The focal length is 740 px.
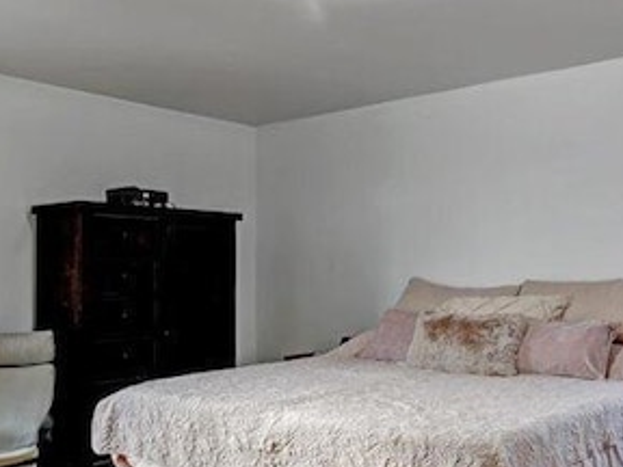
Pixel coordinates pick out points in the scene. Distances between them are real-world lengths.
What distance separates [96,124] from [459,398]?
3350mm

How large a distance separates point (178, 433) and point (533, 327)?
1.83 m

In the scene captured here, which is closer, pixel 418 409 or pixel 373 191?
pixel 418 409

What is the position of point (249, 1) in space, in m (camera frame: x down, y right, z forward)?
(-1.00, -0.25, 3.41)

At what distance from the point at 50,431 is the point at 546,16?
3189 mm

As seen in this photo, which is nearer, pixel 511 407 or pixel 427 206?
pixel 511 407

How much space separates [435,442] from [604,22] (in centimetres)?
229

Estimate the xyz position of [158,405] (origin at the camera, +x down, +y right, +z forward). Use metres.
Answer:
(0.73, -0.63, 3.20)

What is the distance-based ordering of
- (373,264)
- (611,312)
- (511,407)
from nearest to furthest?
(511,407) < (611,312) < (373,264)

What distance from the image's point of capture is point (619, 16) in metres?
3.39

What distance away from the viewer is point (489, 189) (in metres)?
4.62

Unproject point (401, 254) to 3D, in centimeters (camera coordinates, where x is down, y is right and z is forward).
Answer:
(15, 63, 511)

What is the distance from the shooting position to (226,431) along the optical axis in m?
2.89

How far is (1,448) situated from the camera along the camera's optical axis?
4.12m

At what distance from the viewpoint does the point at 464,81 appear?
15.2 feet

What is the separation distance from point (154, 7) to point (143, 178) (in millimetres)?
2066

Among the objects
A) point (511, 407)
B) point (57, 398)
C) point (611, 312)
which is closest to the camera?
point (511, 407)

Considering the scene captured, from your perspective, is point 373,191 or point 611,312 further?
point 373,191

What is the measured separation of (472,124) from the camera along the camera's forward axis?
4.74 meters

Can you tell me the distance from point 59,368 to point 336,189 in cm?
225

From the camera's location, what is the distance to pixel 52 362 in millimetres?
4494

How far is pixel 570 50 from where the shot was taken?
394 cm

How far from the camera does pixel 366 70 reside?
4448 millimetres
